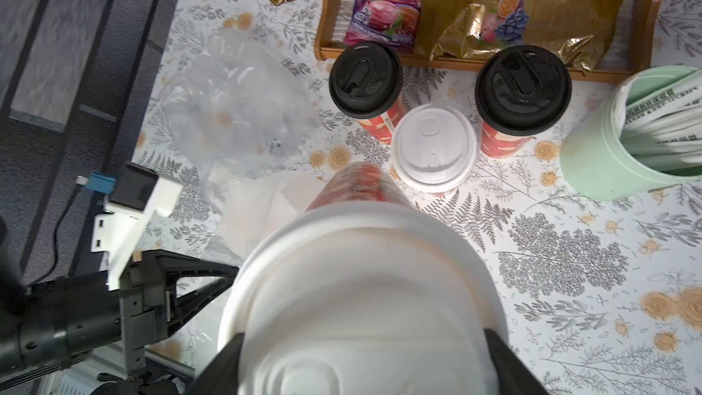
> How wide is the white-lidded cup seen at 436,139, so I know how far to open the claw?
3.4 inches
